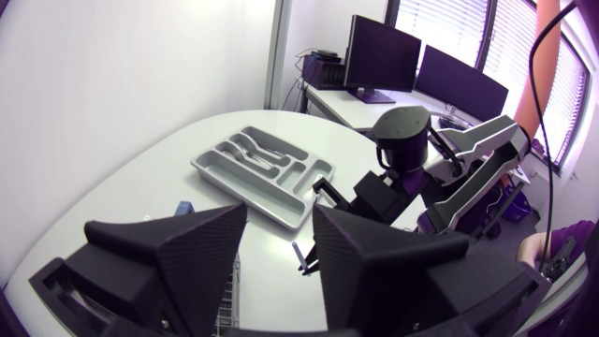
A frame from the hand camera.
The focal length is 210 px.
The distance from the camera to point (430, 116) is 7.5 in.
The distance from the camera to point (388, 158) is 8.6 in.
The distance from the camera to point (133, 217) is 17.1 in.
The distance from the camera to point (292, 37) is 54.9 in.
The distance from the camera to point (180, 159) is 25.6 in.
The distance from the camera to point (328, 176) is 25.0 in.
